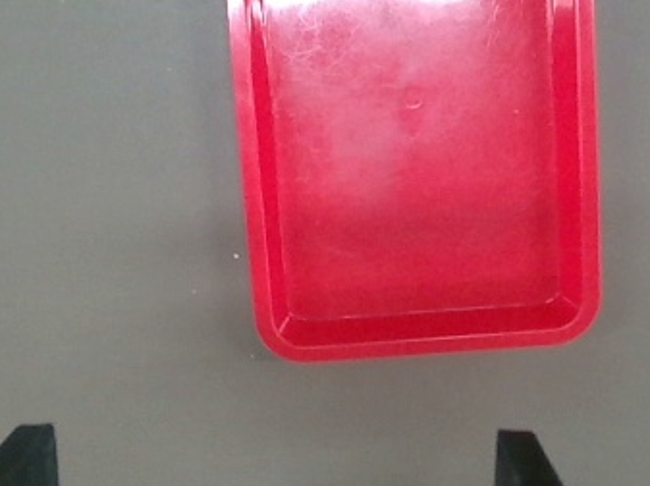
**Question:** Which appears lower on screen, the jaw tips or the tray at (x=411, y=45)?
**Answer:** the jaw tips

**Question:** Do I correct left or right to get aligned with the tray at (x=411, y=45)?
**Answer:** right

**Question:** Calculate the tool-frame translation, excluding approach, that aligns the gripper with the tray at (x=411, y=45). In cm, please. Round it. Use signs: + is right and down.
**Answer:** (7, -11)

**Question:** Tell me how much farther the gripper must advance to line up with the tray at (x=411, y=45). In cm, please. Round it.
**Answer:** 42

